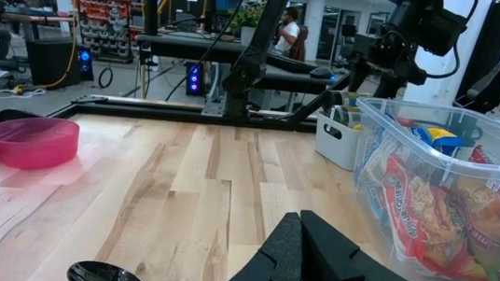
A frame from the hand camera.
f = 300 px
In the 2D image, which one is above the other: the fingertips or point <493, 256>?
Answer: The fingertips.
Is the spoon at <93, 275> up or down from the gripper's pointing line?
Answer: Down.
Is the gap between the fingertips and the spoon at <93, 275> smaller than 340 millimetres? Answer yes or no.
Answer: Yes.
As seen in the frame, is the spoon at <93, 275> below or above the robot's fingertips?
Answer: Below.
